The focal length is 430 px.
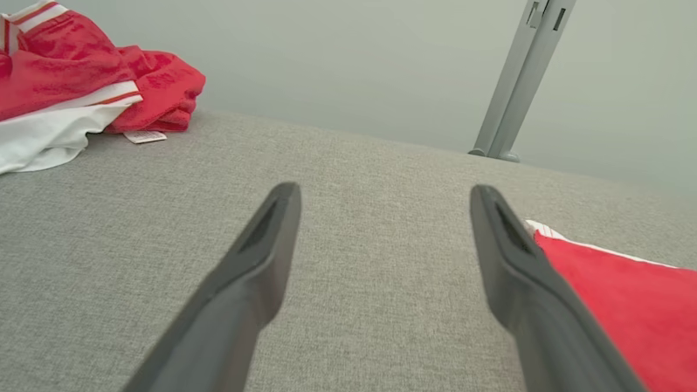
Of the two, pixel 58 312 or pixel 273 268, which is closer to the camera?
pixel 273 268

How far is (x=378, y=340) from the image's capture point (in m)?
0.237

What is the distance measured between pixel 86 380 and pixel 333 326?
118 mm

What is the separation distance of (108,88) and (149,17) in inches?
15.83

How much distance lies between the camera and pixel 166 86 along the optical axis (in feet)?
1.246

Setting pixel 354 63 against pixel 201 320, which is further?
pixel 354 63

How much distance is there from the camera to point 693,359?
20.7cm

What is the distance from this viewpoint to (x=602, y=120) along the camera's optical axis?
2.412 feet

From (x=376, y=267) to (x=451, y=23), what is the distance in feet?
1.669

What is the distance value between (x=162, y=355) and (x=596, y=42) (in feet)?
2.576

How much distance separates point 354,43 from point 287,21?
4.28 inches

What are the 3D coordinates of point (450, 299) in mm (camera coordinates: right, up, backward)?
(64, -64, -267)

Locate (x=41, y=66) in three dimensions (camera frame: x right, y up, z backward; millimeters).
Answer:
(-218, 92, -304)

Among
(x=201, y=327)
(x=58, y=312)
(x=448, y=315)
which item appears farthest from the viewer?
(x=448, y=315)

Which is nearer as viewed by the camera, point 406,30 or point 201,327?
point 201,327

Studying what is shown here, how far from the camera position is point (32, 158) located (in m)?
0.306

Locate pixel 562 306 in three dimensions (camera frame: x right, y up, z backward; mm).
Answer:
(36, -19, -71)

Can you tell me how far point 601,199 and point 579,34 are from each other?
368mm

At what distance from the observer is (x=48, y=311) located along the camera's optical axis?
0.725 ft

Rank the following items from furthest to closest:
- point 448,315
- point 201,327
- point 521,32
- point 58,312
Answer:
point 521,32
point 448,315
point 58,312
point 201,327

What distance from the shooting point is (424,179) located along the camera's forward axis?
1.266ft

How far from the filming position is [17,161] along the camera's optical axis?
0.303 metres

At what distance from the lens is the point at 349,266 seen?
27.6cm
